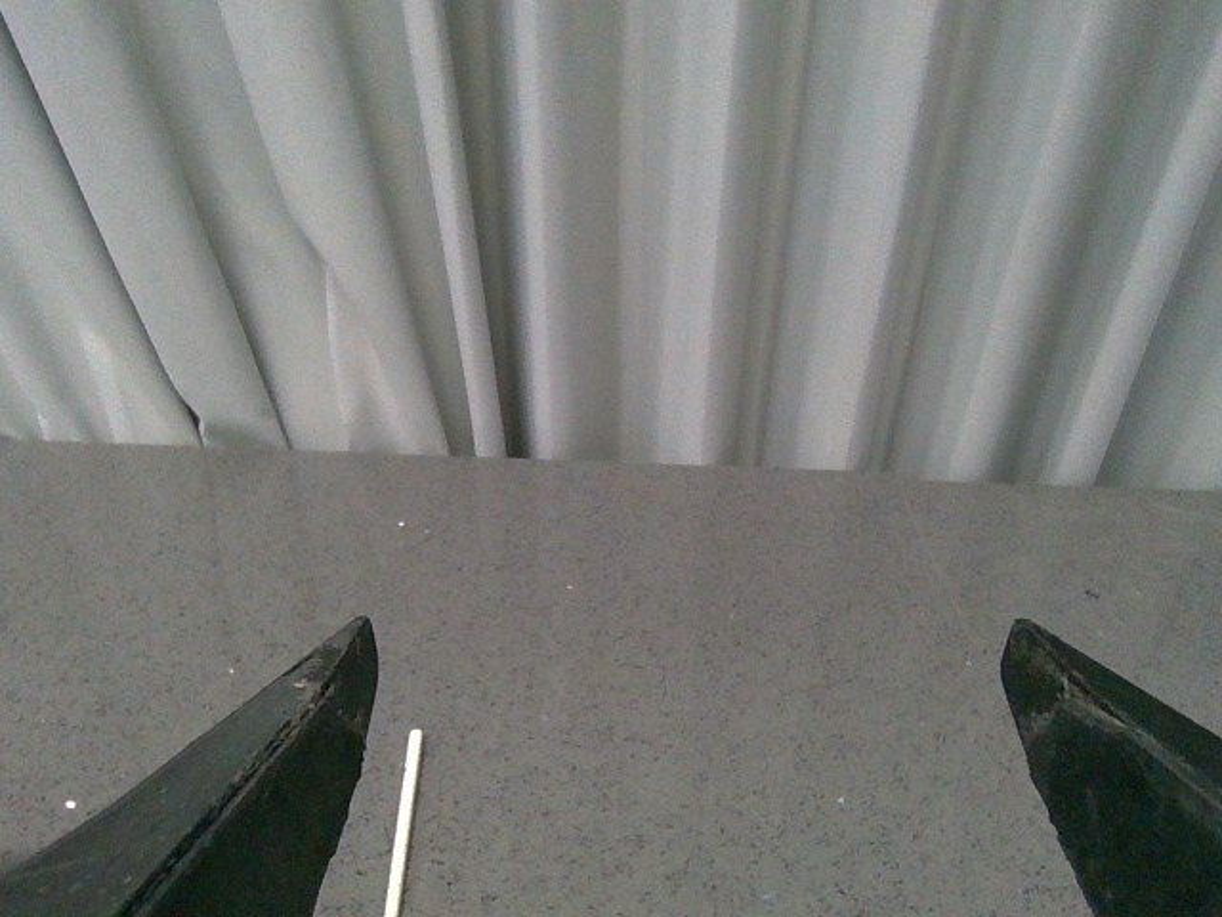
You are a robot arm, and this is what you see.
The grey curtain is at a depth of 622 millimeters.
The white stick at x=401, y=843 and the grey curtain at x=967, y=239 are 598 millimeters apart.
